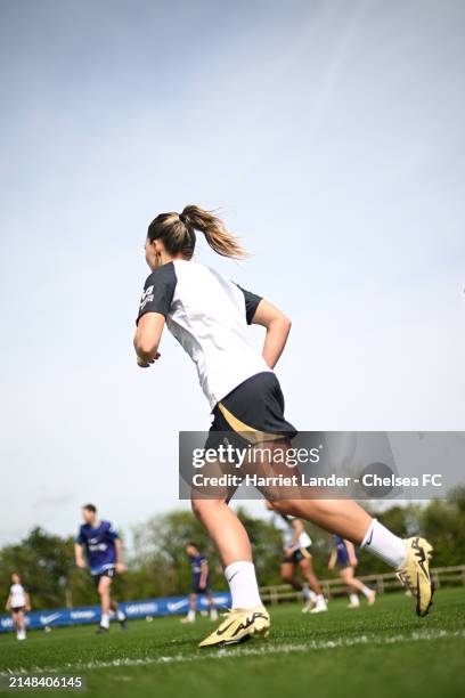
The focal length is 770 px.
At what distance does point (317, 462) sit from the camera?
4.58 meters

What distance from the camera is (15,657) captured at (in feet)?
20.2

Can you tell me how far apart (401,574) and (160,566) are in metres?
67.5

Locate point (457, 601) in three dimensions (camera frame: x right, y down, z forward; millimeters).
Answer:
(3142, 3523, 10734)

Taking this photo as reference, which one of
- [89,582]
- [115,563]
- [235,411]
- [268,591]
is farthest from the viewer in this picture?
[89,582]

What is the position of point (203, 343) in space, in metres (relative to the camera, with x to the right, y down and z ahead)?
(-0.16, -0.03, 4.13)

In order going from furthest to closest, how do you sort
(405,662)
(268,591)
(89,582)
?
(89,582) → (268,591) → (405,662)

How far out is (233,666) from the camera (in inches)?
118

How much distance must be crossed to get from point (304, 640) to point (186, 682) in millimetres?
1868

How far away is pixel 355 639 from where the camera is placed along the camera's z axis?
3.99 metres

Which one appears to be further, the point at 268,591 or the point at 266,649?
the point at 268,591

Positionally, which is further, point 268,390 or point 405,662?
point 268,390

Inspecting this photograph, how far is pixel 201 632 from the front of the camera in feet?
30.2

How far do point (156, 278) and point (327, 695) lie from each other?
8.15 feet

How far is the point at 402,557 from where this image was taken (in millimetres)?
3982

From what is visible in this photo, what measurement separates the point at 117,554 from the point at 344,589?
30.7 metres

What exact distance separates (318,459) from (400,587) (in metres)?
43.1

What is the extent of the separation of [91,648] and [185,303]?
13.8 feet

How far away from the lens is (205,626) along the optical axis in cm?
1185

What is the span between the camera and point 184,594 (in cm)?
6212

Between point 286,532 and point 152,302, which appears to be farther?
point 286,532

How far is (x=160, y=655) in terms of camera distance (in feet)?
14.4

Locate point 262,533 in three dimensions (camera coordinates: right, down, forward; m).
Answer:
(2.86, 17.41, 72.75)
